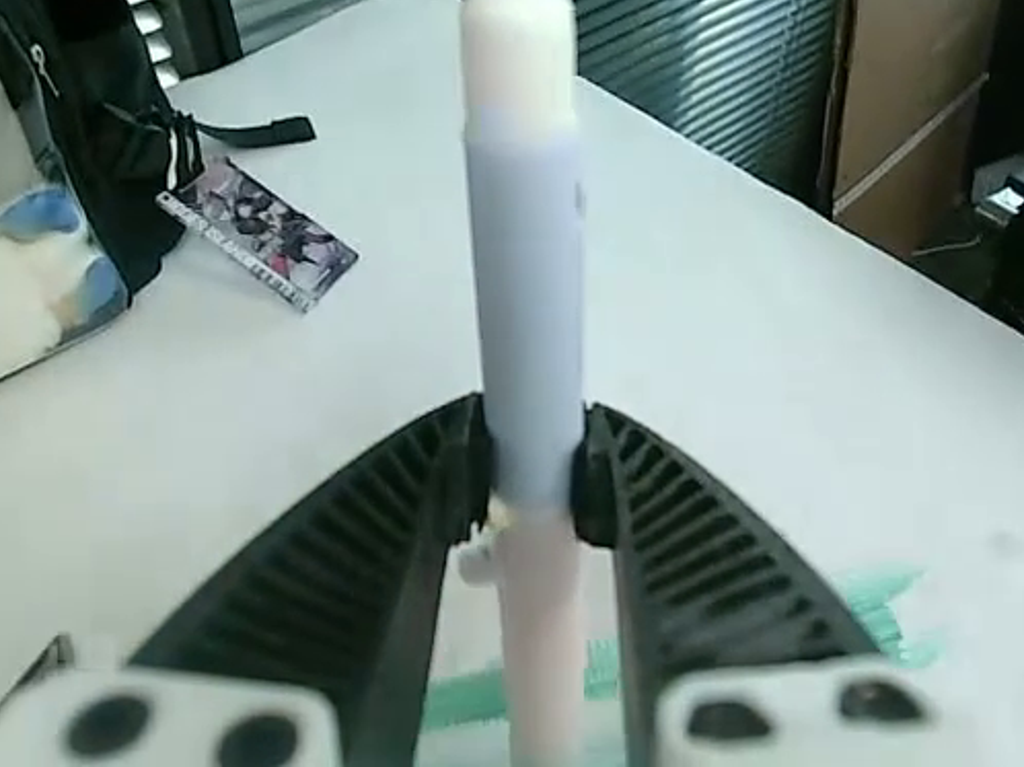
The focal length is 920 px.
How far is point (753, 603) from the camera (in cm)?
9.3
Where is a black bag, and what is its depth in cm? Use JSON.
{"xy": [38, 89], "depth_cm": 41.9}
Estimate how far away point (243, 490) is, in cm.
42.7
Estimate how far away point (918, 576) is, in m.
0.40
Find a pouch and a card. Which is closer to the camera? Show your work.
Pouch: pixel (889, 622), depth ≈ 38.2 cm
Card: pixel (264, 221), depth ≈ 51.8 cm
Compare the depths: 38.2 < 51.8
Closer to the camera: pouch
